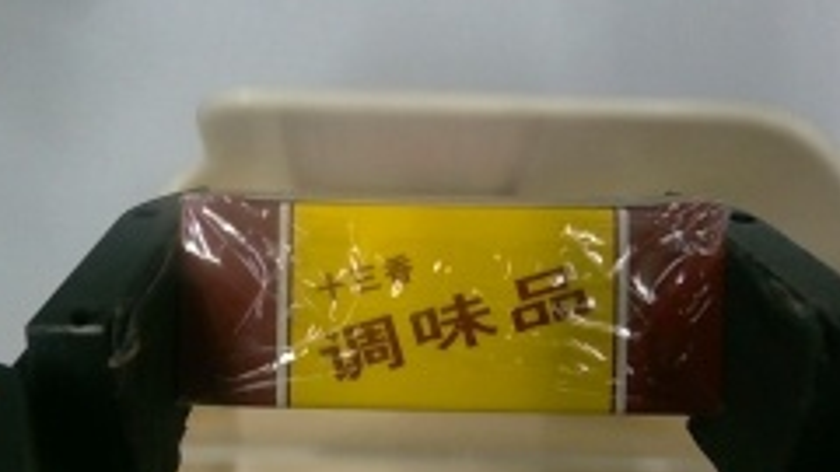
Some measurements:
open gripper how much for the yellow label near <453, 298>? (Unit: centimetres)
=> Roughly 1.8 centimetres
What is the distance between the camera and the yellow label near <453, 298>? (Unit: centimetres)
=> Roughly 6.9 centimetres
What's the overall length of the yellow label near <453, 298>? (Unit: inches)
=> Roughly 1.2 inches
